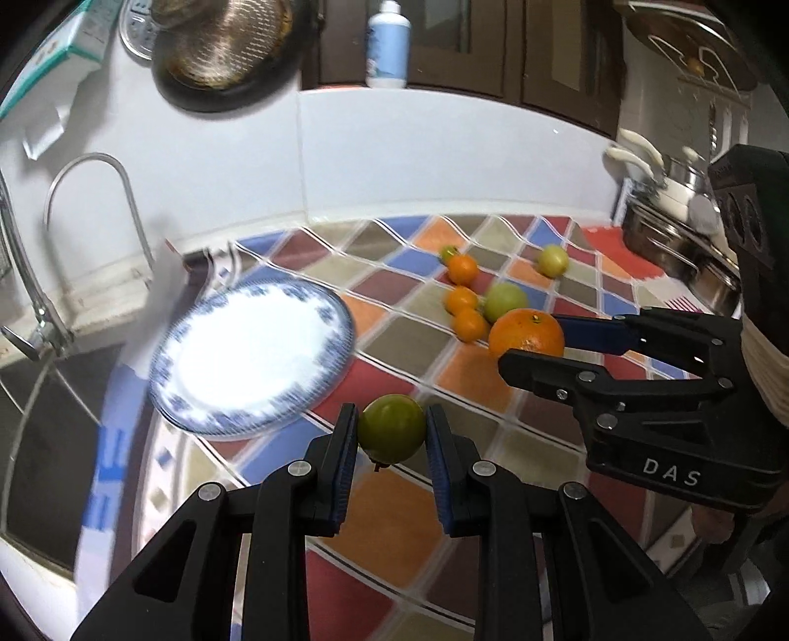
Swiping on a touchscreen showing this image from the green fruit at x=393, y=428 straight over to the orange at x=532, y=330, would the swipe go right or left?
=> right
To spot the orange at x=532, y=330 near the end of an edge-to-edge sweep of the photo, should the sweep begin at the right or left edge?
=> left
